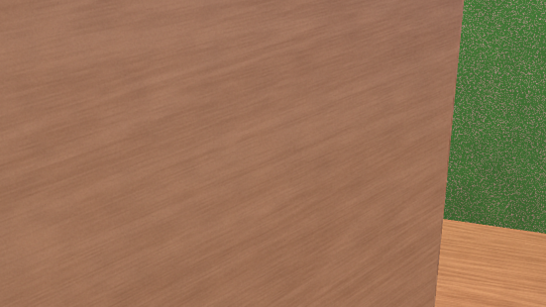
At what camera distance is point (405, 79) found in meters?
0.599

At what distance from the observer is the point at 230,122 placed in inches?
18.72

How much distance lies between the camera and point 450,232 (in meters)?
1.210

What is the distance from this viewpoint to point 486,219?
1.566 meters

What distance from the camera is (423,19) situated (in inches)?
23.50

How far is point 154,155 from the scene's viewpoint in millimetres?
439
